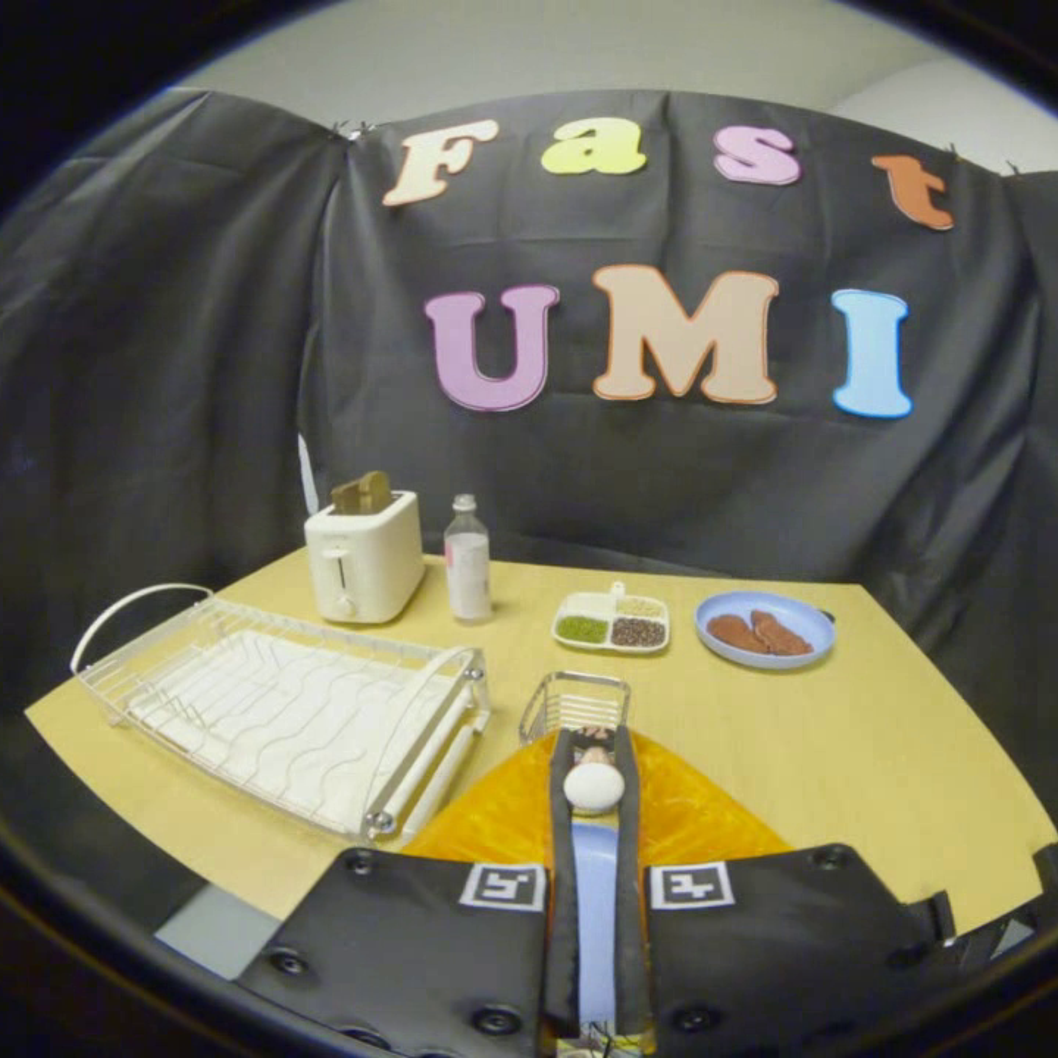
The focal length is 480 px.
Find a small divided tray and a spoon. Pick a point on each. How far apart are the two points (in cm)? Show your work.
Small divided tray: at (613, 622), depth ≈ 66.4 cm
Spoon: at (595, 788), depth ≈ 10.4 cm
Difference across the image ≈ 5.7 cm
Depth difference = 66.4 - 10.4 = 56.0 cm
Distance = sqrt(difference across the image^2 + depth difference^2) = sqrt(5.7^2 + 56.0^2) = 56.3 cm
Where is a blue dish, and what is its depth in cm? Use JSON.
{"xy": [764, 629], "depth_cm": 63.2}
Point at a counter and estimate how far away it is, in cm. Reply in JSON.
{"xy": [900, 735], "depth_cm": 42.1}
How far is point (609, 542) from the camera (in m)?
0.987
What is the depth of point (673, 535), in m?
0.958
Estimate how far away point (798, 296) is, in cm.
77.3
